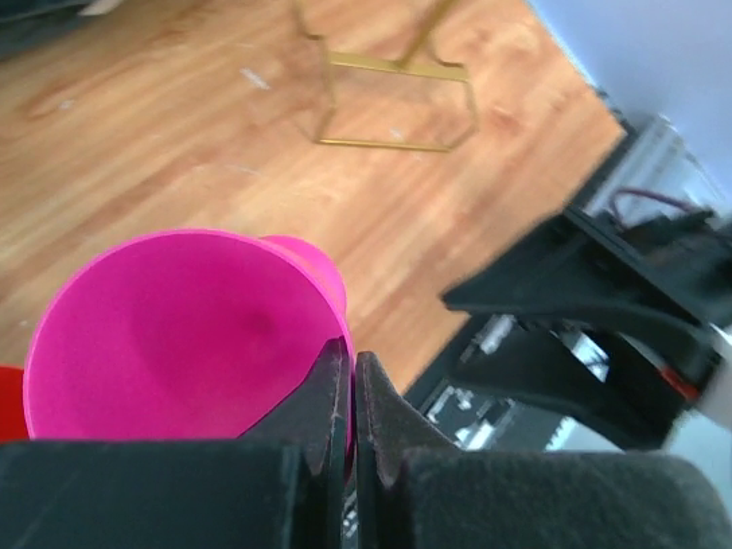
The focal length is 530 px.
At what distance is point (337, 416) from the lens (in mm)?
92

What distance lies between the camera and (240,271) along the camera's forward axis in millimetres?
161

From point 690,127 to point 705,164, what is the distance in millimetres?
59

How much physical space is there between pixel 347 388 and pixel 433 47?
0.543 metres

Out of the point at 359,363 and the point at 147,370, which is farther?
the point at 147,370

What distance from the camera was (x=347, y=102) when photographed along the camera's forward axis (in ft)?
1.671

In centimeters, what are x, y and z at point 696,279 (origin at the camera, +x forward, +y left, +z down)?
(26.5, -16.6, 0.2)

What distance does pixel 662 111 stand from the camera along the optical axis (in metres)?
0.722

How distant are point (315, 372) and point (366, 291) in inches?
13.75

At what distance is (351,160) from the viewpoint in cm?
49.5

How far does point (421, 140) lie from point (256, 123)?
170 mm

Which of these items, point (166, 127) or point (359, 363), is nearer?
point (359, 363)

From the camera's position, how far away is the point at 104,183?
1.295 ft

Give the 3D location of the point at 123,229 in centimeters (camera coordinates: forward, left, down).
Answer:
(39.2, 18.3, -3.4)

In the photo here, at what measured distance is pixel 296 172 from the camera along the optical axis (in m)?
0.467

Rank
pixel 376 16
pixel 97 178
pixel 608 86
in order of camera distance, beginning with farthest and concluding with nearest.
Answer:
pixel 608 86, pixel 376 16, pixel 97 178

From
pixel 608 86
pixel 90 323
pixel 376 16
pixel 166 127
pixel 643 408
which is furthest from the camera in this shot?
pixel 608 86

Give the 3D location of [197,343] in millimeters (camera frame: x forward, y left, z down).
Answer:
(173, 56, 23)

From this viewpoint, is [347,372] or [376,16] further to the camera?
[376,16]

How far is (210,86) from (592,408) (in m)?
0.386

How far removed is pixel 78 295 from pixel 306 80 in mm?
408

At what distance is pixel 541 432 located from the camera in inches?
19.97

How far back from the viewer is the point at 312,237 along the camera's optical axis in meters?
0.458
